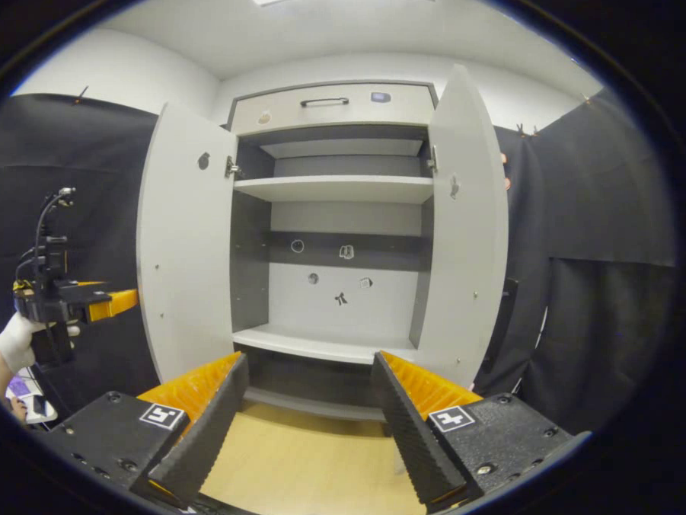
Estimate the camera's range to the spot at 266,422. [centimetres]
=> 61.8 cm
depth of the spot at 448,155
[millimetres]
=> 368 mm
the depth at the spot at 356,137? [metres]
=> 0.583 m
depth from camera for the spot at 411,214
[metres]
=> 0.785 m
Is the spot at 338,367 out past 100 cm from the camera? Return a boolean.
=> false
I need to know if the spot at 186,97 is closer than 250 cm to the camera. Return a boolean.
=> true
